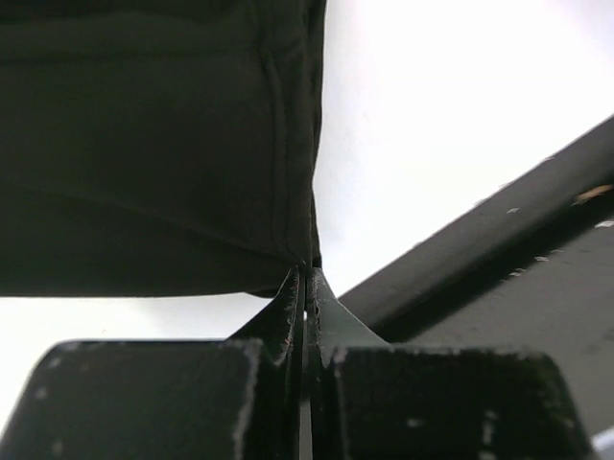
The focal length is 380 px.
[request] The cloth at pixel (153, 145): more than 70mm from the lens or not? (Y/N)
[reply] Y
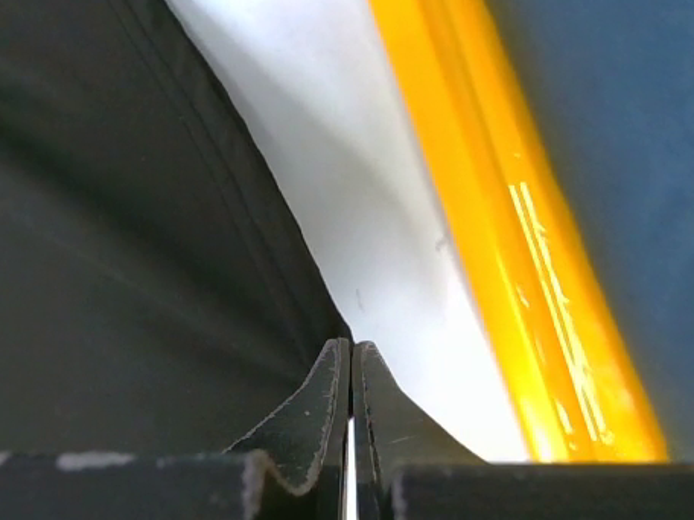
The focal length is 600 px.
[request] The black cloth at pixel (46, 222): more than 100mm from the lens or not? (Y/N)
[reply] Y
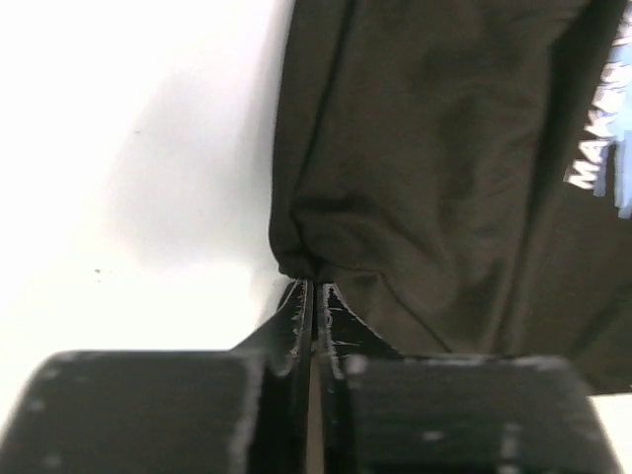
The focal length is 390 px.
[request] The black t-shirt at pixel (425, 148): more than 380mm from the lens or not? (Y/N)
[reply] N
